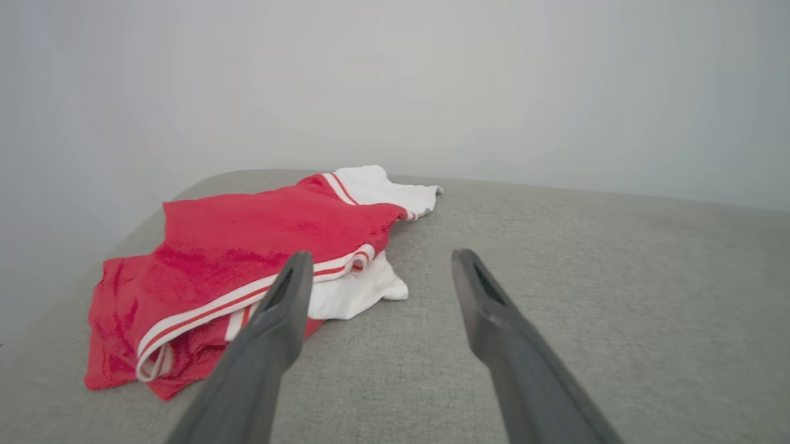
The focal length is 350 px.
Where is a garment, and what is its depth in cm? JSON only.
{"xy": [176, 295], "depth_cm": 21.1}
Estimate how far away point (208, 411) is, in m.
0.062
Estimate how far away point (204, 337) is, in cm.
20.9
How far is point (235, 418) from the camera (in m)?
0.063
